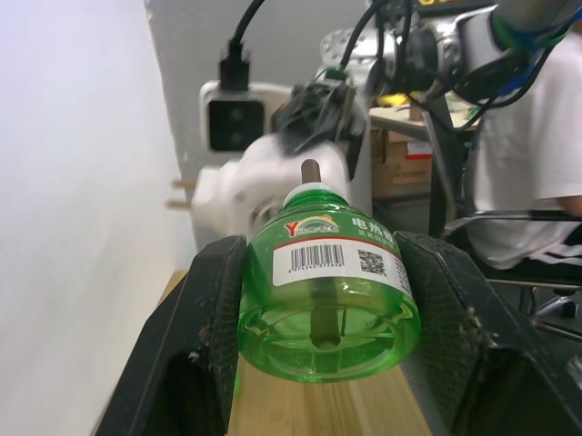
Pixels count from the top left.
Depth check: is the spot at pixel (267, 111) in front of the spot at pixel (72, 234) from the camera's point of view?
Yes
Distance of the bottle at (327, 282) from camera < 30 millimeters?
No
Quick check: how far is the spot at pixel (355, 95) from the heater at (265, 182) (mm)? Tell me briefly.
Straight line: 91 millimeters.
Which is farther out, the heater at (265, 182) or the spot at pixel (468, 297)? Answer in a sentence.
The farther one is the heater at (265, 182).
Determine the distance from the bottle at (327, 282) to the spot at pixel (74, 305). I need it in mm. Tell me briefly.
About 340 millimeters, straight-line.
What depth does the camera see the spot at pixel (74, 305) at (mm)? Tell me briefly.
Estimated at 332 millimeters.
